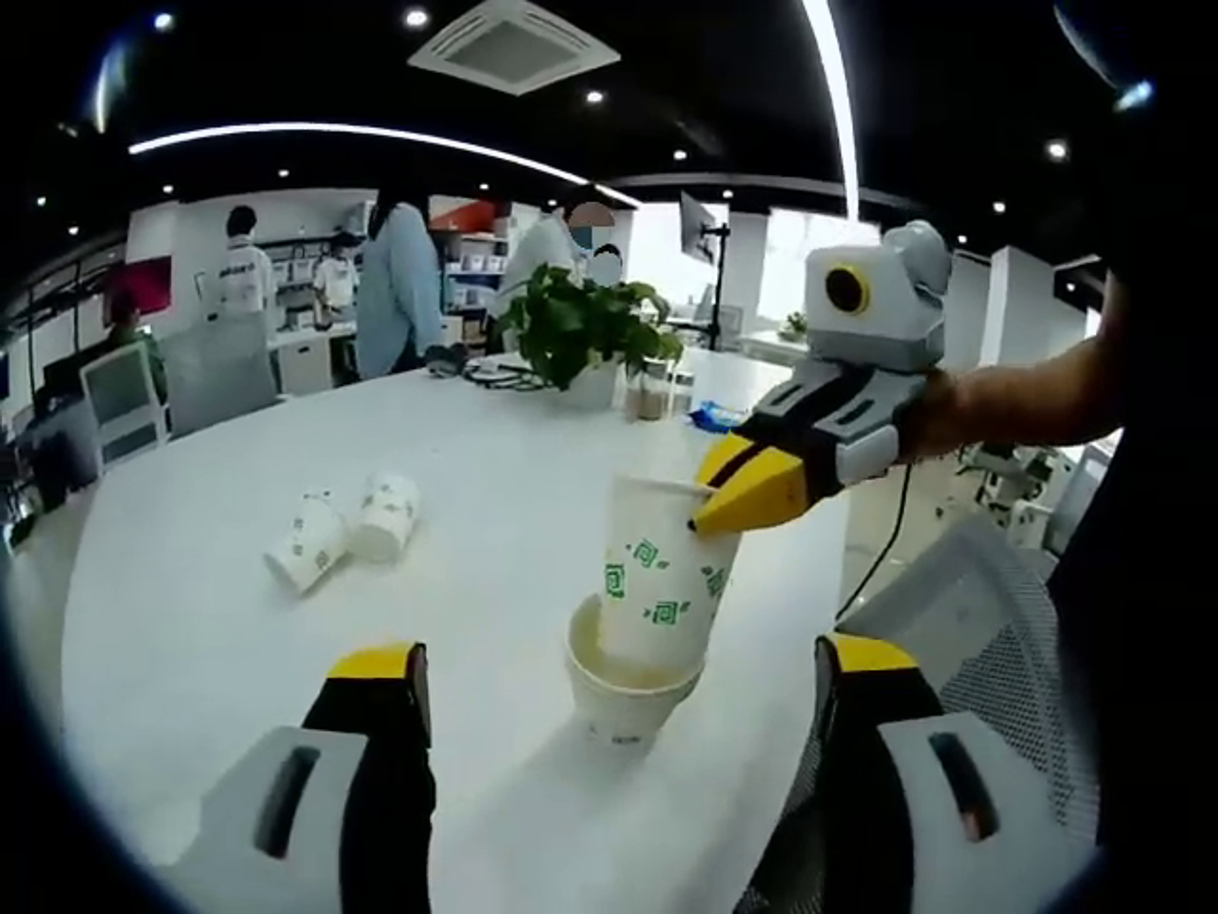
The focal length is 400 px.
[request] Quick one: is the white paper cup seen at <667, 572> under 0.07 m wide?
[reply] yes
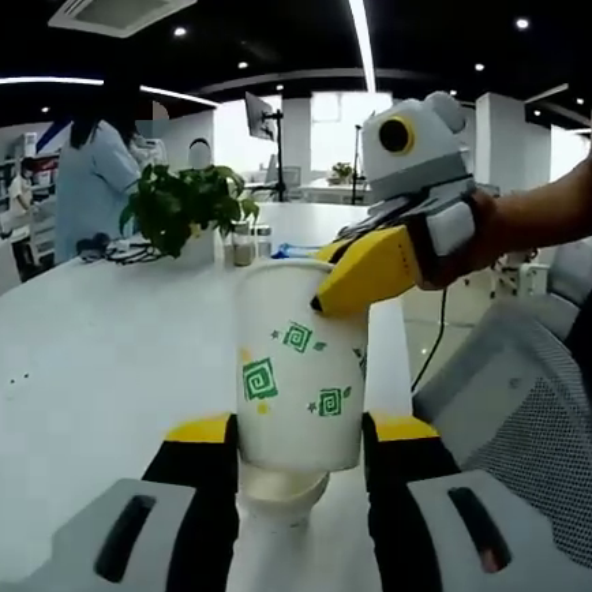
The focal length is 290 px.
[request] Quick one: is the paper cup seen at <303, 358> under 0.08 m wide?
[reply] yes
